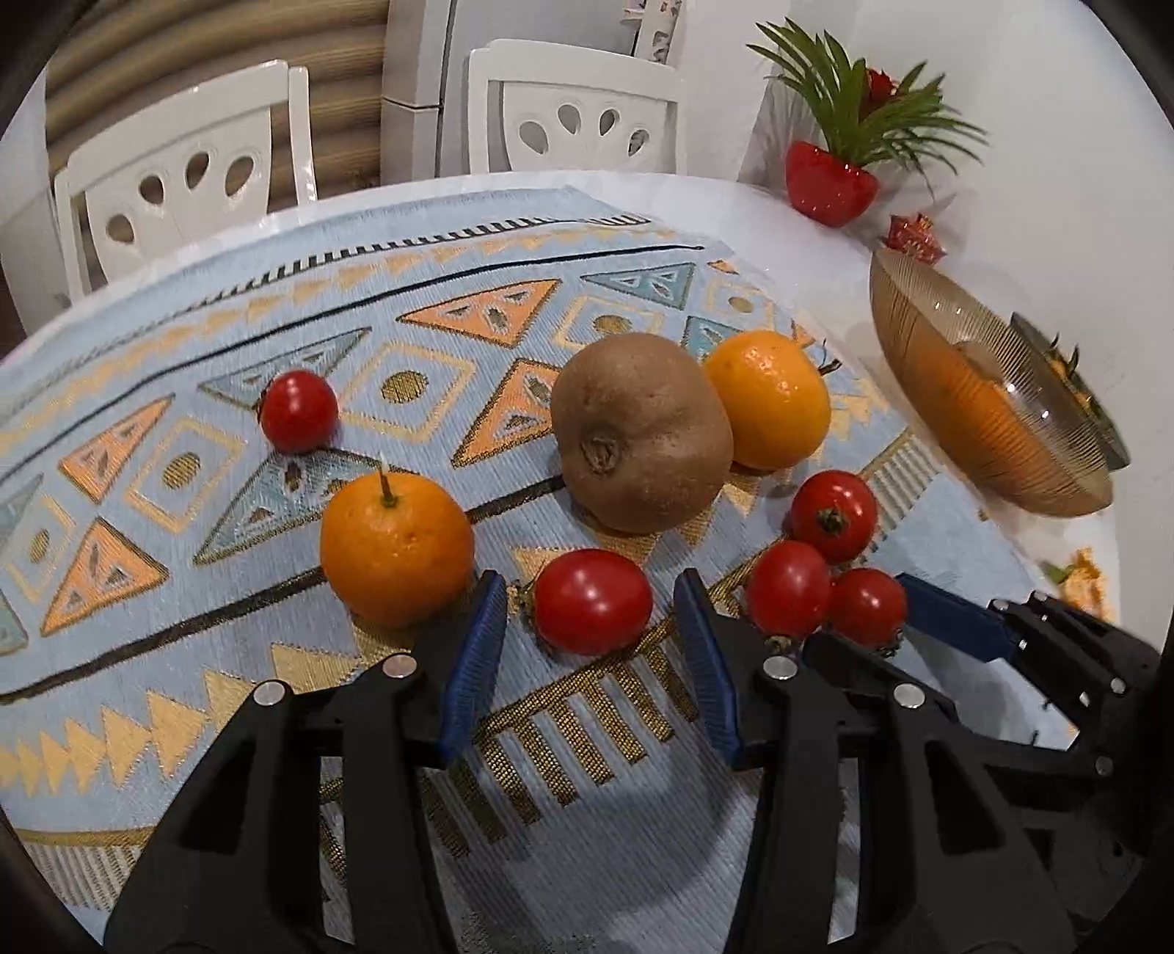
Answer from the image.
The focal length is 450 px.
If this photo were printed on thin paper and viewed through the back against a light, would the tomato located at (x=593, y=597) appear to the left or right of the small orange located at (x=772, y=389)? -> right
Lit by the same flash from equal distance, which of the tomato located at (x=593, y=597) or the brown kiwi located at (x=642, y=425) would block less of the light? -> the tomato
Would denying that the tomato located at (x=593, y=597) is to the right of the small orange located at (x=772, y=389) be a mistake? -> no
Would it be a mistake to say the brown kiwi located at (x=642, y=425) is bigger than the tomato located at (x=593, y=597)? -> no
